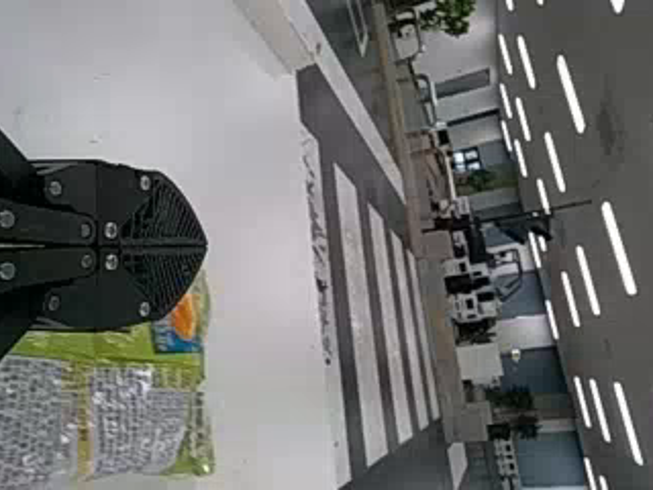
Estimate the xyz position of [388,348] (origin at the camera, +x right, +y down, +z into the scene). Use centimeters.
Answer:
(56.9, 93.9, 403.2)

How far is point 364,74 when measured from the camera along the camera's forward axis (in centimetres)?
562.7

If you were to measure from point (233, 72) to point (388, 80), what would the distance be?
7227 millimetres

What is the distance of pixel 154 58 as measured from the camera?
1.288 feet

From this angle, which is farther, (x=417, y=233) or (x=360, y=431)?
(x=417, y=233)

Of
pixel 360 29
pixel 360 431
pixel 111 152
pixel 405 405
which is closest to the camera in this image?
pixel 111 152

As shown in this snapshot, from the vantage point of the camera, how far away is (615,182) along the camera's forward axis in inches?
211.13

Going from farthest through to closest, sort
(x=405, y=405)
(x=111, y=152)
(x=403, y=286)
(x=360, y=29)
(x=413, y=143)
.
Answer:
1. (x=413, y=143)
2. (x=360, y=29)
3. (x=403, y=286)
4. (x=405, y=405)
5. (x=111, y=152)

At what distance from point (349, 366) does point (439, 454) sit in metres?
3.23

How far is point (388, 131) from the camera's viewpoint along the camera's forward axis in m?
6.63

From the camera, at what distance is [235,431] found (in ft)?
1.29

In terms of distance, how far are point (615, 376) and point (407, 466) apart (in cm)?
535.5

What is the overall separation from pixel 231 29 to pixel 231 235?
280 mm

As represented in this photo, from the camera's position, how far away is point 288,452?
0.47 meters

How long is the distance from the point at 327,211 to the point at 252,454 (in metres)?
2.80

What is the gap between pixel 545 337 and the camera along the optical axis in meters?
13.46

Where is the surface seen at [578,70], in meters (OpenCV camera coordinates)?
(3.446, -2.389, 5.918)

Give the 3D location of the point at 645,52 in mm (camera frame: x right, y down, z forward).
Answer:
(2900, -1754, 3908)

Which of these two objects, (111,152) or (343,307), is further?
(343,307)

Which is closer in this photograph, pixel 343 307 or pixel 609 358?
pixel 343 307

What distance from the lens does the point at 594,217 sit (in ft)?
21.40

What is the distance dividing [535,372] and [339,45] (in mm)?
12242

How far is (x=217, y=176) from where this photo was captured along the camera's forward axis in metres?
0.45
